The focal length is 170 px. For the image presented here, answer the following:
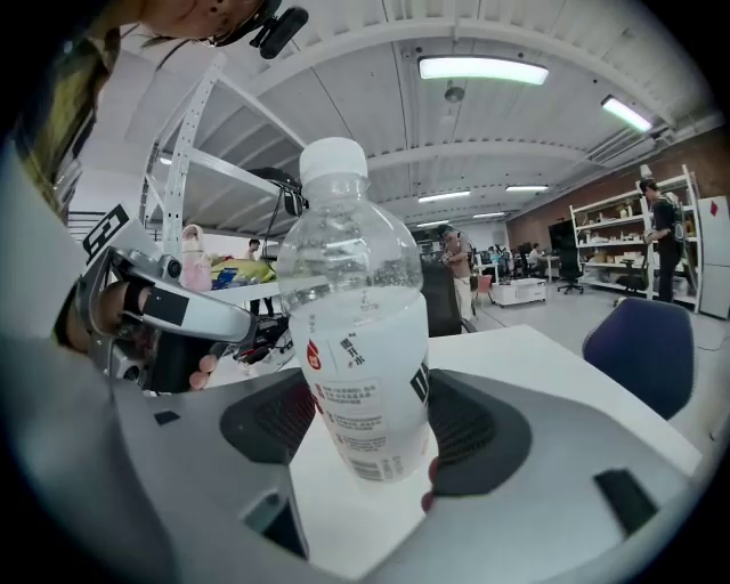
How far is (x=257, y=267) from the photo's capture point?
2.281 ft

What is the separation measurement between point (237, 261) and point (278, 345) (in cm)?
43.1

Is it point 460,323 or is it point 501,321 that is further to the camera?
point 501,321

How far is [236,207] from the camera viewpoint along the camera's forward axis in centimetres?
67.4

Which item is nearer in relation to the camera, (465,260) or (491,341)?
(491,341)

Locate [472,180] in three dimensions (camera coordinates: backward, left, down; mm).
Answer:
(-3416, -2475, -2558)

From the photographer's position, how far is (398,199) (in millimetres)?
4408

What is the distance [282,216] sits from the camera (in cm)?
93.6

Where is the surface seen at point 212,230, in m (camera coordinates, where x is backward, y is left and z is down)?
(-0.817, 0.972, -0.344)

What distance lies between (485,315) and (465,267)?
3.276 ft

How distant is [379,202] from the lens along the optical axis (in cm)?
451.5

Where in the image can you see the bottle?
(354, 341)

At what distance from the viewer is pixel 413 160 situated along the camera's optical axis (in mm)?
2383

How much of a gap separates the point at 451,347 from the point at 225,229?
1.360m

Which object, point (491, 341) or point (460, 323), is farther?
point (460, 323)

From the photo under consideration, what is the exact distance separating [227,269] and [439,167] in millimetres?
3802

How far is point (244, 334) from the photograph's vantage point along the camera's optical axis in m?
0.103

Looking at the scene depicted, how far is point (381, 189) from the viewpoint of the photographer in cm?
374.8
